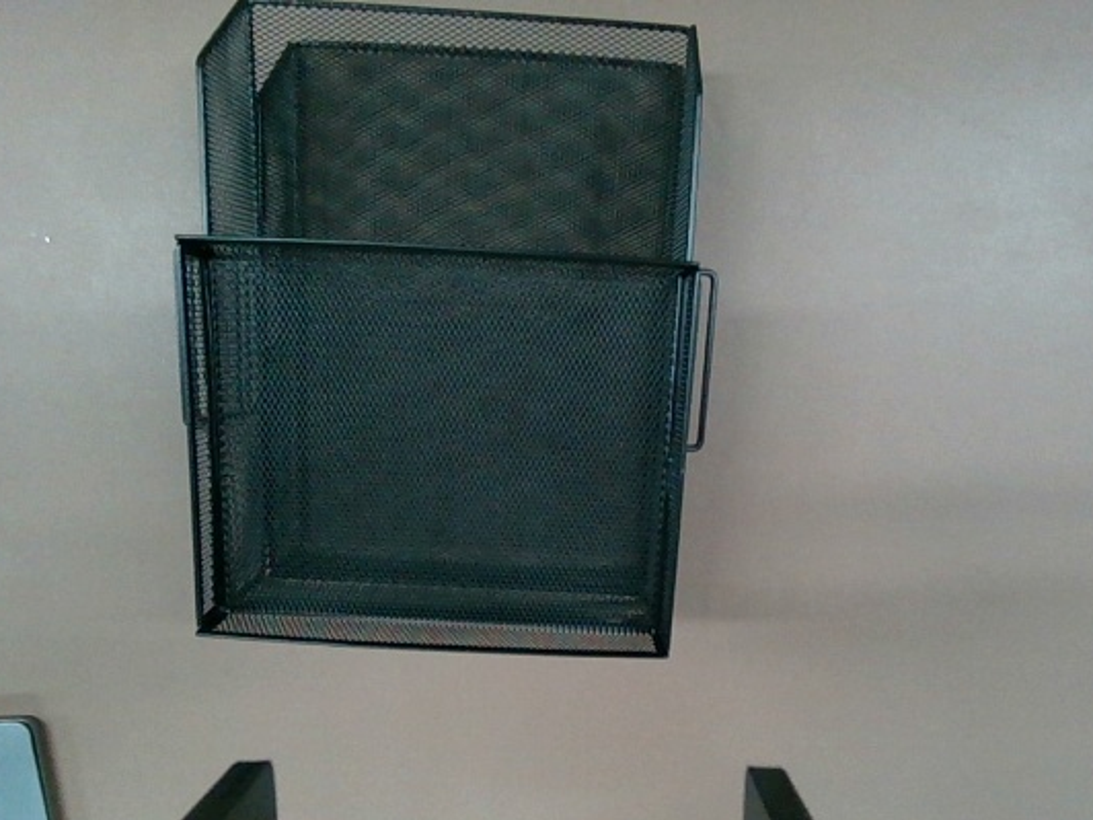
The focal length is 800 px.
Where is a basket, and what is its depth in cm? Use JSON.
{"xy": [444, 451], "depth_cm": 52.6}
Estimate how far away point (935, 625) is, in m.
0.564
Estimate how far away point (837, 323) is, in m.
0.523
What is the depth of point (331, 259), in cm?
39.0
